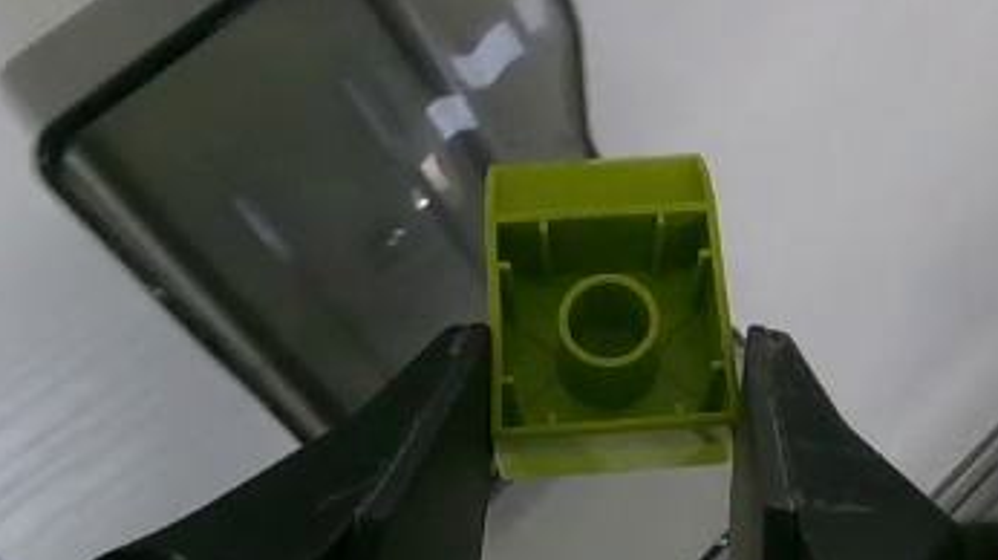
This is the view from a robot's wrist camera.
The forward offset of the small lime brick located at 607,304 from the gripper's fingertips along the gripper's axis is 0.010m.
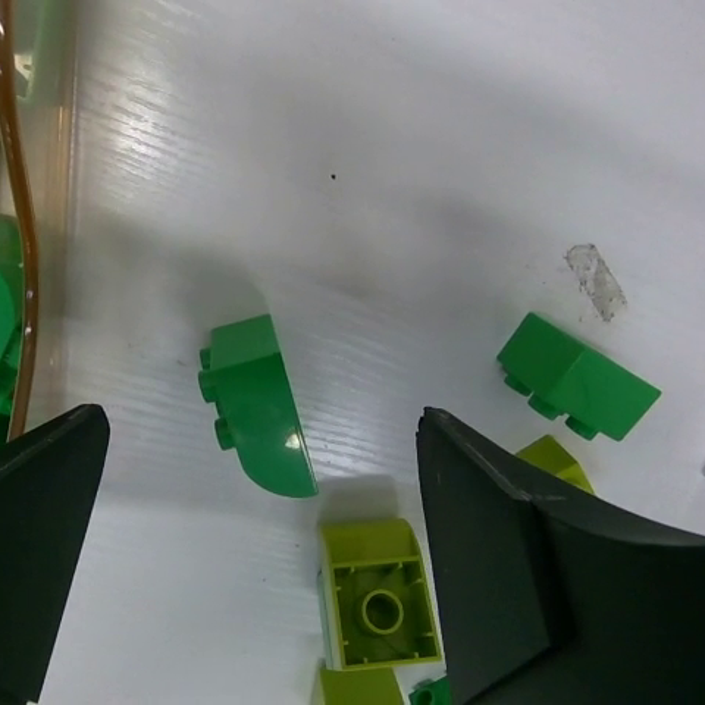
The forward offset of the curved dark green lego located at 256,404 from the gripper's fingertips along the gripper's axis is 0.007m.
